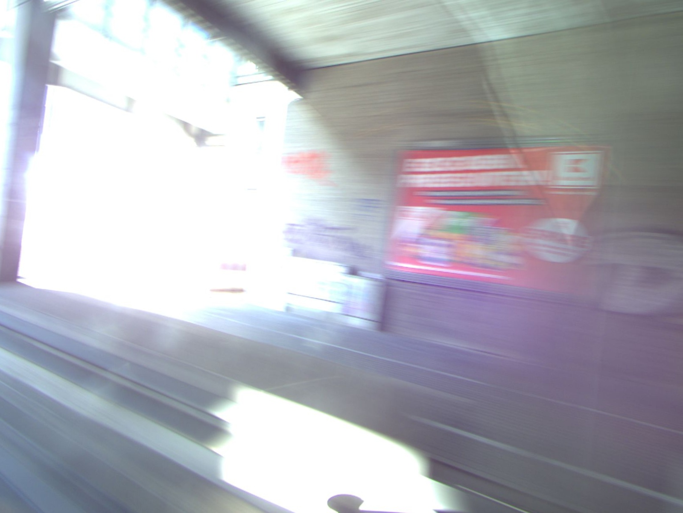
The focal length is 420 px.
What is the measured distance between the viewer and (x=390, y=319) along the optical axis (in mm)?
9001

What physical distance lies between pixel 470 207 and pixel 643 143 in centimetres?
665

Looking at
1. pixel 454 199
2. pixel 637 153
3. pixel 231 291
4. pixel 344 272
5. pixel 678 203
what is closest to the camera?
pixel 637 153

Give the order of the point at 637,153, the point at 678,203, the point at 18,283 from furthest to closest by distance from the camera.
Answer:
the point at 678,203 → the point at 18,283 → the point at 637,153

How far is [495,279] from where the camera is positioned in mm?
7969

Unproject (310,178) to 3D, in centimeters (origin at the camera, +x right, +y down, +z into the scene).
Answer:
(-75, -187, 1056)

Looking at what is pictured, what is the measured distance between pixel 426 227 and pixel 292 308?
361cm

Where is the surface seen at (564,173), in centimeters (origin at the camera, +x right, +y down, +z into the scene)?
(103, -37, 195)

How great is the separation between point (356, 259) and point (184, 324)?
4.08m

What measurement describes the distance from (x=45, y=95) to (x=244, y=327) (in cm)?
426

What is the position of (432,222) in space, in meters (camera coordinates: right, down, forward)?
(1.88, -0.67, 8.71)

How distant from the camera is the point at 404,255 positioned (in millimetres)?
8972

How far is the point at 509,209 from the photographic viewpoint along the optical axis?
7932 mm

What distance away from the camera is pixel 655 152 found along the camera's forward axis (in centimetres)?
179

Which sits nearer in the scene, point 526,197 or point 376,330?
point 526,197

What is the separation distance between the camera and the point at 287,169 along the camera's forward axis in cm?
1102

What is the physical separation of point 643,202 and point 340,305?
25.6 ft

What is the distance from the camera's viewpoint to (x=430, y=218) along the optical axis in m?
8.73

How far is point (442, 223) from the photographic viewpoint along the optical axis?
8.58 metres

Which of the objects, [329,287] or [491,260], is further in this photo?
[329,287]

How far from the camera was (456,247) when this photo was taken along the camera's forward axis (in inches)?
331

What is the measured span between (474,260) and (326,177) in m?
4.12

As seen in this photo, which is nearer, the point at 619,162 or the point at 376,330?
the point at 619,162
